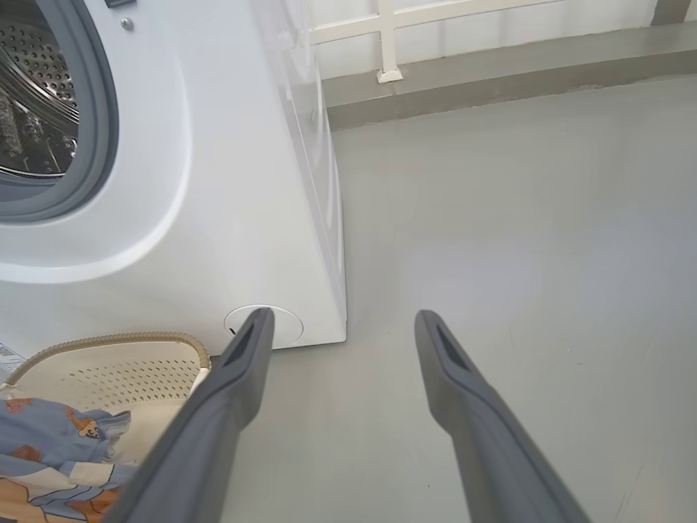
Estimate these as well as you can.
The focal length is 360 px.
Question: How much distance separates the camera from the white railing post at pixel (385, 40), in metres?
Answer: ~0.916m

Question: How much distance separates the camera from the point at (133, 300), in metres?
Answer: ~0.415m

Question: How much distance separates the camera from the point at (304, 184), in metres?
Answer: ~0.316m

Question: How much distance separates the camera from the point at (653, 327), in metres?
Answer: ~0.461m

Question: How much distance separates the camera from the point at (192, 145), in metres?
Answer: ~0.281m

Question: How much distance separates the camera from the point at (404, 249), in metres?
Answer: ~0.635m

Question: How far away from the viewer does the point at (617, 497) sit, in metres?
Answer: ~0.346m

